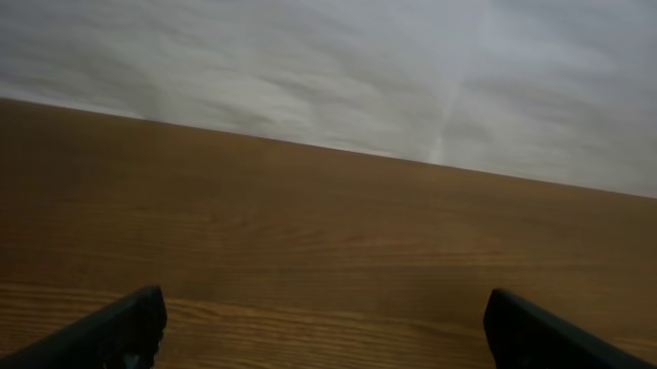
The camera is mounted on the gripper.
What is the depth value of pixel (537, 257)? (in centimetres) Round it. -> Roughly 45cm from the viewpoint.
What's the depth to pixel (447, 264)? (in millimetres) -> Around 402mm.
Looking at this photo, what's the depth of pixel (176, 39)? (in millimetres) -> I'd estimate 555mm.
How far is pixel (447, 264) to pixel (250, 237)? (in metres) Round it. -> Close to 0.24m.
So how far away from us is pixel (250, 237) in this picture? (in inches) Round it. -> That's 15in.
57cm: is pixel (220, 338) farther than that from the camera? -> No
